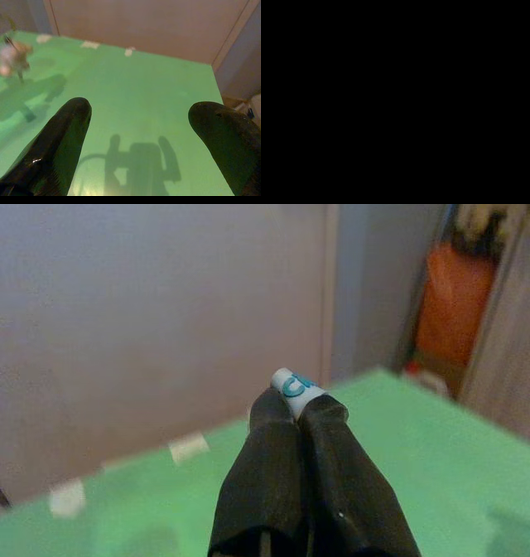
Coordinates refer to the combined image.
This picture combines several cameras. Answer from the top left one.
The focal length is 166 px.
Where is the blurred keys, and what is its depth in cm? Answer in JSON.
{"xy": [12, 61], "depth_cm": 24.6}
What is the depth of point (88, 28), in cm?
89.0
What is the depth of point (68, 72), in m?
0.387
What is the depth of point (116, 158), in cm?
24.9
